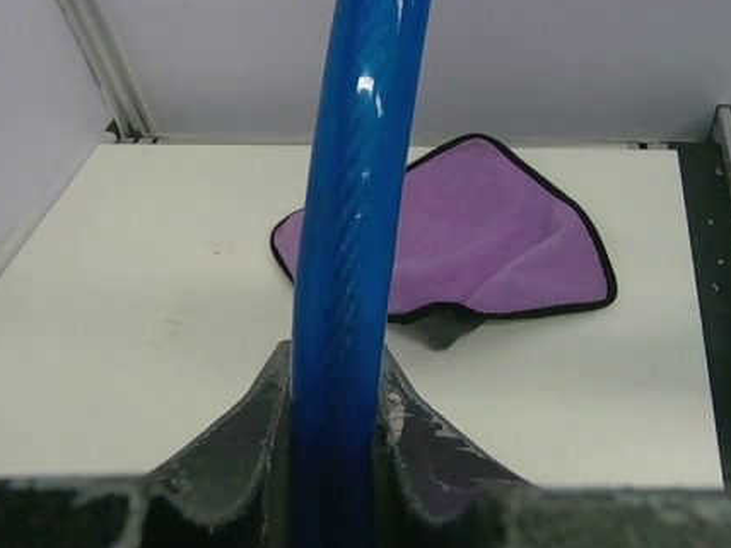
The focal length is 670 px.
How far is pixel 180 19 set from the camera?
78.5 cm

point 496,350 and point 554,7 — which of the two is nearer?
point 496,350

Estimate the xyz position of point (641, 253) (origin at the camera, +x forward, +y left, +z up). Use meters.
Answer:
(0.616, -0.252, 0.019)

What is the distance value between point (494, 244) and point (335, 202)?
1.829 feet

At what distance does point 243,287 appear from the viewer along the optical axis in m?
0.654

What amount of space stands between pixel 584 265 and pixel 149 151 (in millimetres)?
549

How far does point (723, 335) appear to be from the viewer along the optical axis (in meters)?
0.557

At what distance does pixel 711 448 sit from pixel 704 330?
11.5 cm

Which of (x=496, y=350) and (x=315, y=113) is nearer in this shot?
(x=496, y=350)

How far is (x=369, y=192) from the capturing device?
0.083 m

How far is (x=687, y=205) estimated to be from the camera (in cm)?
65.5

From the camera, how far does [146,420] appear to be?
56.5 centimetres

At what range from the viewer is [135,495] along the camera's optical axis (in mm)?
37

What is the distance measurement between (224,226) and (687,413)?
47.6 centimetres

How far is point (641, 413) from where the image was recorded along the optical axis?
1.672 feet

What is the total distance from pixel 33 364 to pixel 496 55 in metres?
0.578

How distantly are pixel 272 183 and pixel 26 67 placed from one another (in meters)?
0.312

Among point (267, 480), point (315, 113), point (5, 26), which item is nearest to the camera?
point (267, 480)

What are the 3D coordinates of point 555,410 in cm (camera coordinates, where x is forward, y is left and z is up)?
(52.1, -14.7, -10.6)

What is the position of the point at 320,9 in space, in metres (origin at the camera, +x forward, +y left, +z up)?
(0.740, 0.051, 0.297)

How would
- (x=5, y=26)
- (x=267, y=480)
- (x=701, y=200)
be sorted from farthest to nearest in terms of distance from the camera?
(x=5, y=26), (x=701, y=200), (x=267, y=480)

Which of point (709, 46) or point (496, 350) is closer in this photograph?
point (496, 350)

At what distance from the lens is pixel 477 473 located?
78 millimetres
